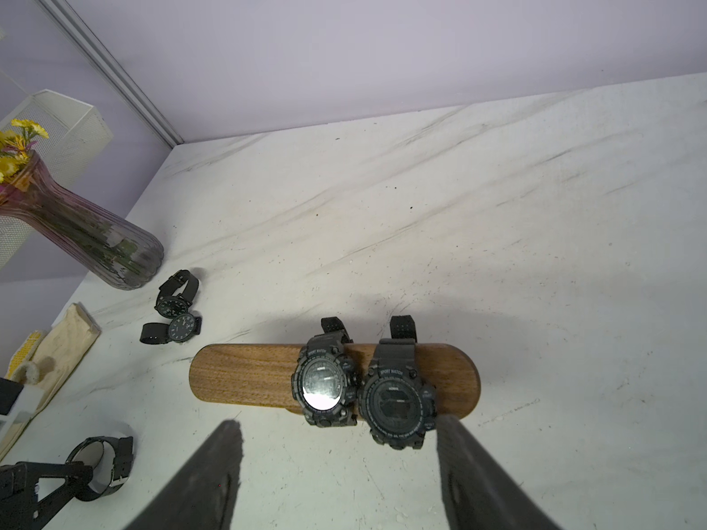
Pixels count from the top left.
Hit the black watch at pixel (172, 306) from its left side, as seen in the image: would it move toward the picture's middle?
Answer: Yes
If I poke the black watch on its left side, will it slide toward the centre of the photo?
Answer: Yes
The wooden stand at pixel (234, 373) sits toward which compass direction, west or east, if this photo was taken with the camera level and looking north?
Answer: West
